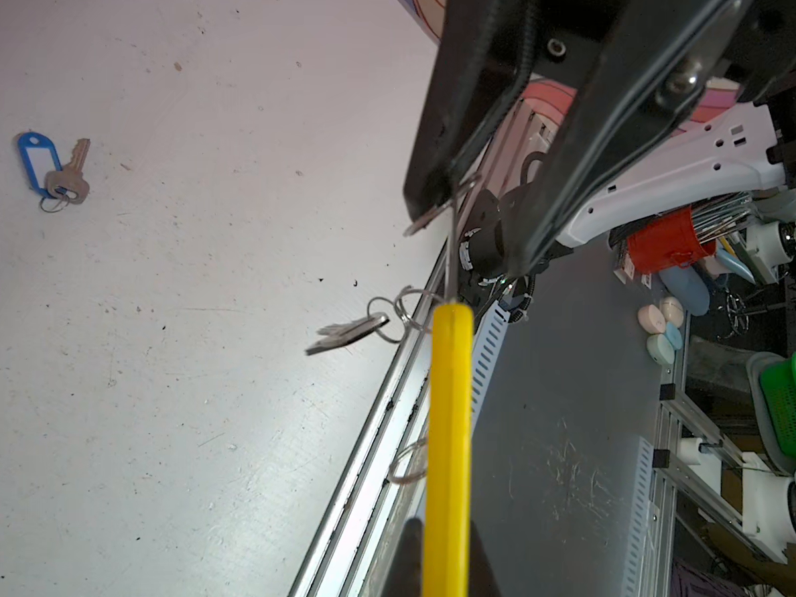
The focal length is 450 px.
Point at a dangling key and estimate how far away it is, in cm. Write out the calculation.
Location: (336, 334)
Endpoints: (316, 341), (387, 321)
Size in the image = sqrt((387 - 316)**2 + (341 - 321)**2) = 74 px
True size ~ 7.6 cm
Depth = focal length * true size / size in the image = 450 * 7.6 / 74 = 46.2 cm
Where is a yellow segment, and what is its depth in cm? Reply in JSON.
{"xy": [443, 593], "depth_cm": 5.8}
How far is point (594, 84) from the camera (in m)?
0.088
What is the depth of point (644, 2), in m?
0.085
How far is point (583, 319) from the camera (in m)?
0.718
